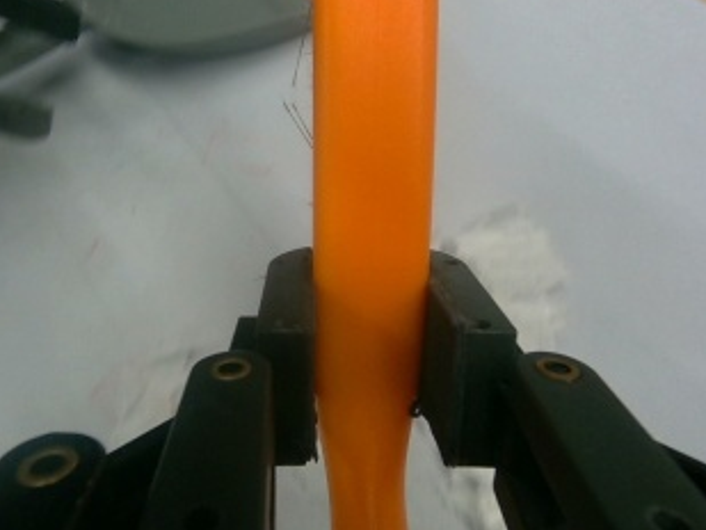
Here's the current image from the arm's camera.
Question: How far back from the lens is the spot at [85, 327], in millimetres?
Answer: Looks like 248 millimetres.

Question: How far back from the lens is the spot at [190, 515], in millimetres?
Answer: Looks like 47 millimetres.

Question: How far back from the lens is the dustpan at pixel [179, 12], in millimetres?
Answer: Looks like 335 millimetres.

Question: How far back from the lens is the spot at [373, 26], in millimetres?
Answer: Looks like 82 millimetres.

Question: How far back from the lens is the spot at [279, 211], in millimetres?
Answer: Looks like 272 millimetres.

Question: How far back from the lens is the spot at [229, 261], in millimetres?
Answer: Looks like 261 millimetres.

